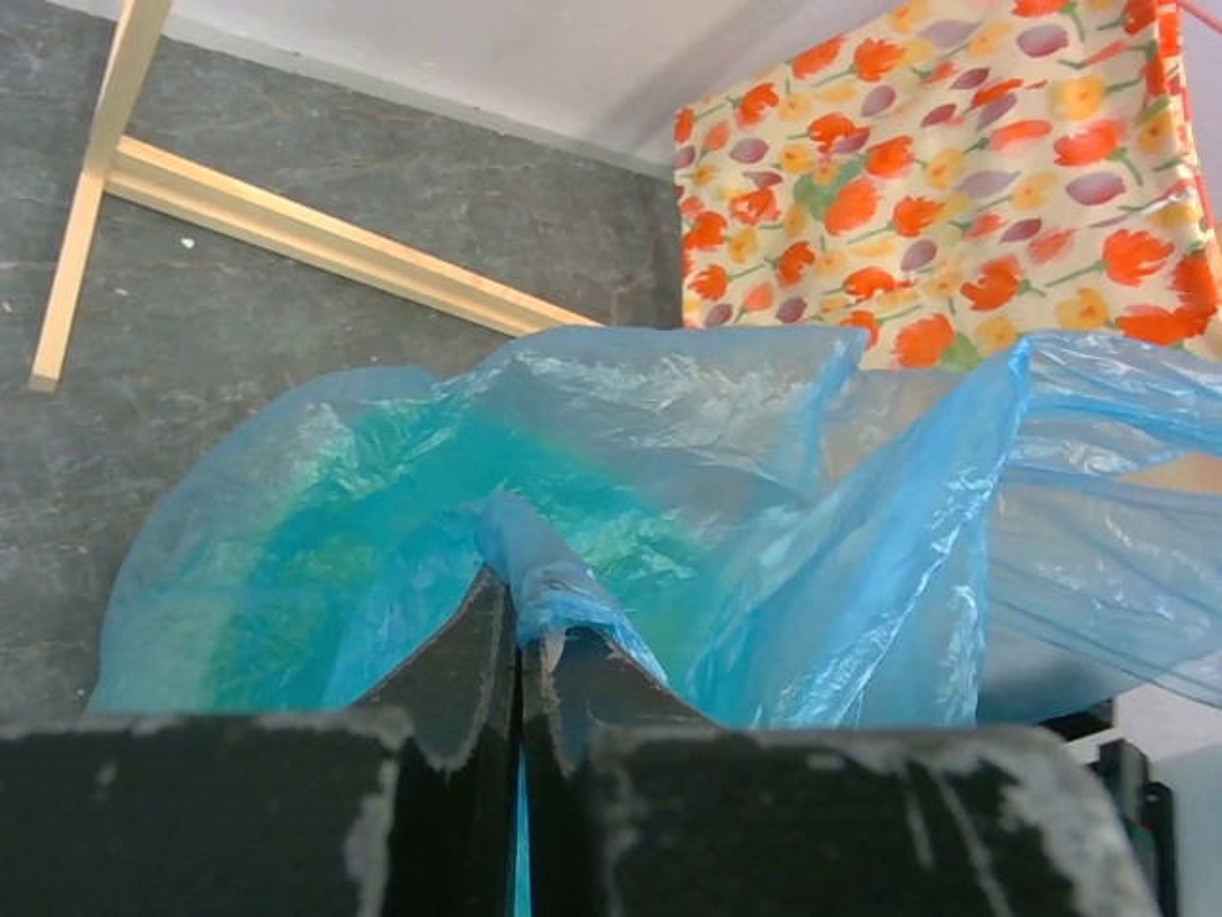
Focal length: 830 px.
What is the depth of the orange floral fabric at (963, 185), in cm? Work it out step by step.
Physical span ≈ 36.8 cm
Endpoints: (678, 185), (1201, 185)
Apparent span = 1201 - 678 = 523 px
Depth = focal length × physical span / apparent span = 830 × 36.8 / 523 = 58.4 cm
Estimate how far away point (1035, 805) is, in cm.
3.1
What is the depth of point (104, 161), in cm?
45.2
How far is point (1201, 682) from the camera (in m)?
0.198
